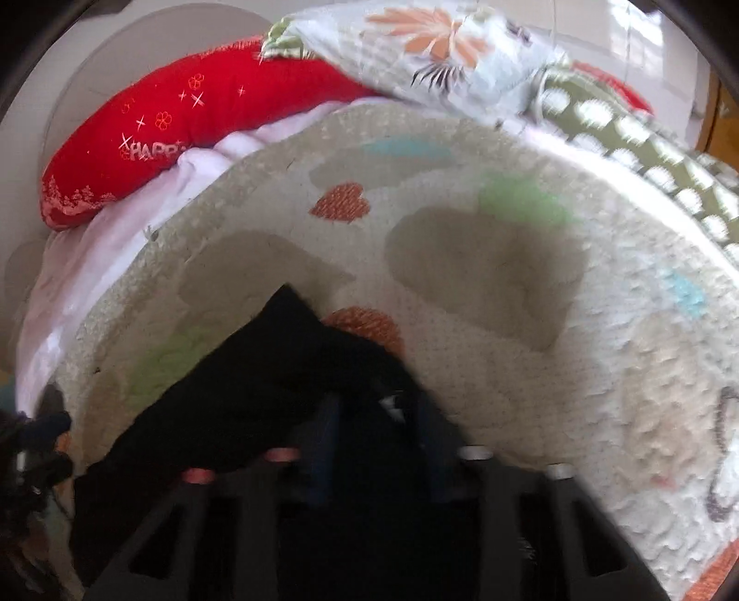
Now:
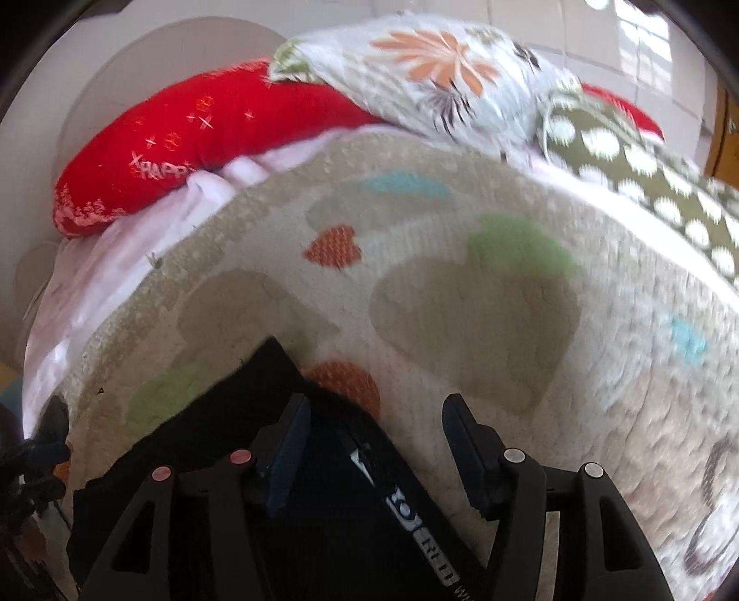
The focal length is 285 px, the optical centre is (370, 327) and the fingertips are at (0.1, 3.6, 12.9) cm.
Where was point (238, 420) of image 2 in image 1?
[247, 373]
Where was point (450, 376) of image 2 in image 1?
[471, 315]
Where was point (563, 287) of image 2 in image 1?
[568, 237]
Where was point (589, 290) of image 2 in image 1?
[592, 241]
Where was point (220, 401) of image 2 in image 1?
[230, 357]
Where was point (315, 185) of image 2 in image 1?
[316, 150]
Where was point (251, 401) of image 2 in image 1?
[266, 352]
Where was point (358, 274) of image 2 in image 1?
[370, 226]
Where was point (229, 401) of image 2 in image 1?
[241, 355]
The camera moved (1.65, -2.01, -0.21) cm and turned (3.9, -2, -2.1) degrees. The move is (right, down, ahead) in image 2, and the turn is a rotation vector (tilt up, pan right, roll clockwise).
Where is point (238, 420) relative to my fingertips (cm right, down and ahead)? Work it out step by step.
In image 1: (247, 373)
Lens distortion: too large to triangulate
Depth by eye ≈ 14.1 cm
Right of the camera ≈ -7.4 cm
Down from the camera ≈ 5.2 cm
Offset = (right, down, depth) − fingertips = (-7.4, 5.2, 14.1) − (0.1, 3.6, 12.9) = (-7.5, 1.6, 1.2) cm
Between the fingers? no
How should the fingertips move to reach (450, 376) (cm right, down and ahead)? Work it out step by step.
In image 1: (471, 315)
Lens distortion: small
With the camera's turn undone = (471, 315) rotated by (-3.9, 2, 2.1) degrees = (482, 338)
Parallax in y = 338 − 376 = -38 px
Pixels from centre = 338 − 327 = 11 px
Depth = (focal length × move down − pixels from centre × move ahead) / parallax = (285 × (-2.01) − 11 × (-0.21)) / (-38) = (-572.85 − (-2.31)) / (-38) = -570.54 / (-38) = 15.0 cm
Right of the camera ≈ 4.4 cm
Down from the camera ≈ 2.7 cm
Offset = (right, down, depth) − fingertips = (4.4, 2.7, 15.0) − (0.1, 3.6, 12.9) = (4.3, -0.9, 2.1) cm
Between the fingers? no
